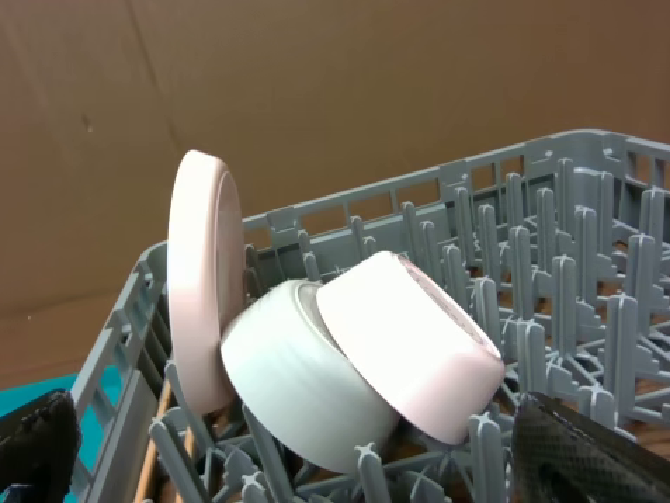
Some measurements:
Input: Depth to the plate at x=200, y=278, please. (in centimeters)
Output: Roughly 24.0 centimeters from the viewpoint.
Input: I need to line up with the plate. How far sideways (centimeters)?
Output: Estimate: 5.0 centimeters to the left.
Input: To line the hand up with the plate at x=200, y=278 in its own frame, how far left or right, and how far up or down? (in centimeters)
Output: The gripper should go 5.0 centimeters to the left and 4.3 centimeters down.
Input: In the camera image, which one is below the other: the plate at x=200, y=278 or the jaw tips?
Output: In the camera image, the jaw tips are below the plate at x=200, y=278.
